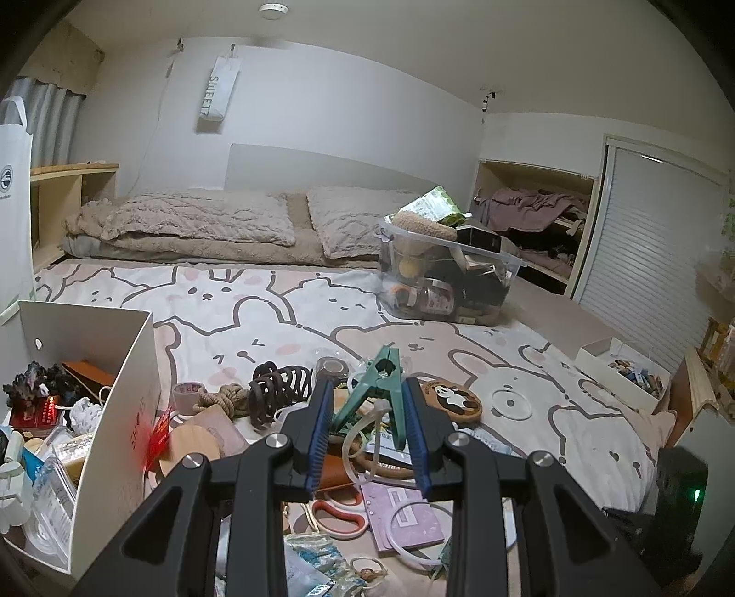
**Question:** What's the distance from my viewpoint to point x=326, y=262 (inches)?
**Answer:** Approximately 36.5 inches.

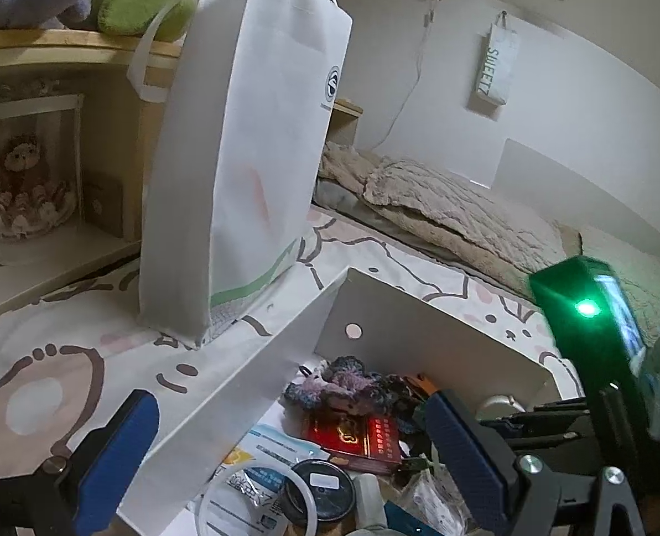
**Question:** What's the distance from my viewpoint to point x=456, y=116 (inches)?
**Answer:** Approximately 44.3 inches.

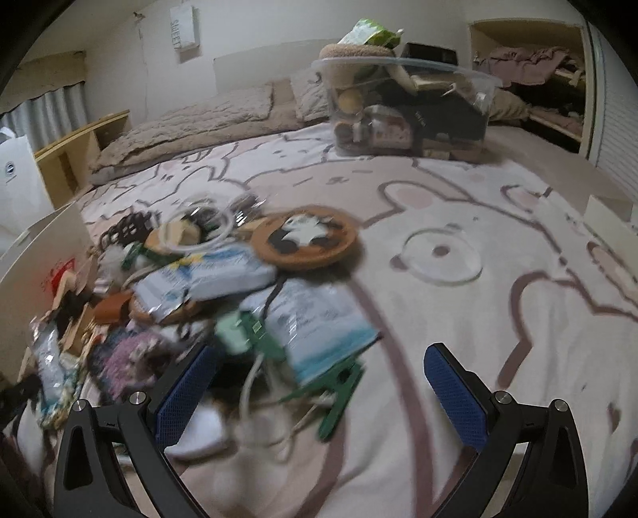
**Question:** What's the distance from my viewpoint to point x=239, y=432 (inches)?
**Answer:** Approximately 4.4 inches.

